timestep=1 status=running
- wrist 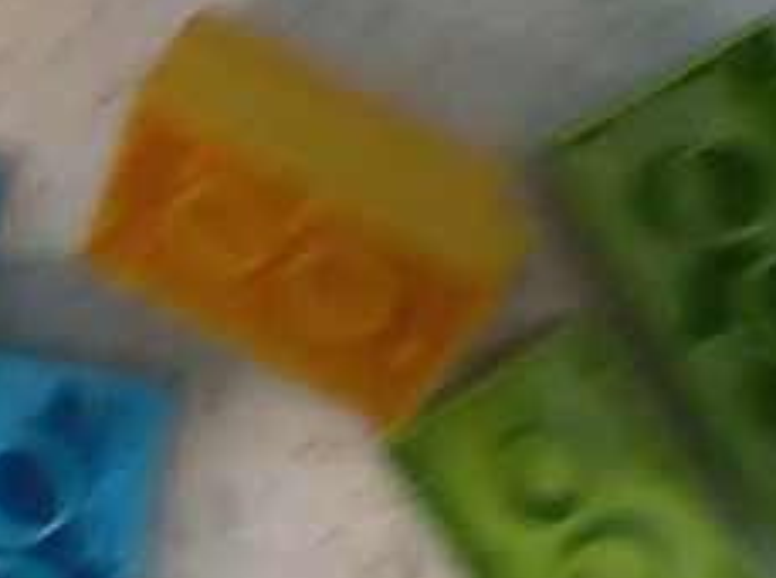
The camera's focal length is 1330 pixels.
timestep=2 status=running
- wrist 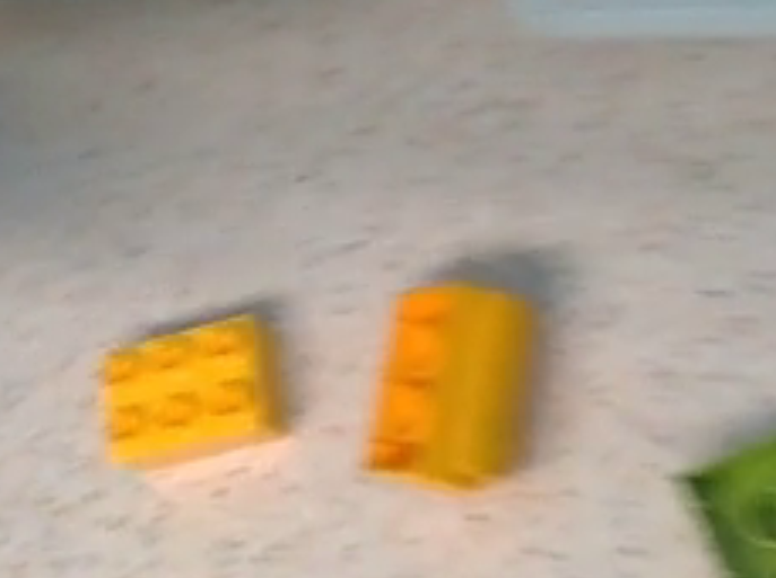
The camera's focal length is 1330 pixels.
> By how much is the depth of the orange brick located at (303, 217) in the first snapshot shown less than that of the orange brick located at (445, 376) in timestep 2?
16.2 centimetres
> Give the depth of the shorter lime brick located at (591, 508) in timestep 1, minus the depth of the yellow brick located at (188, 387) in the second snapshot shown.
-19.3 centimetres
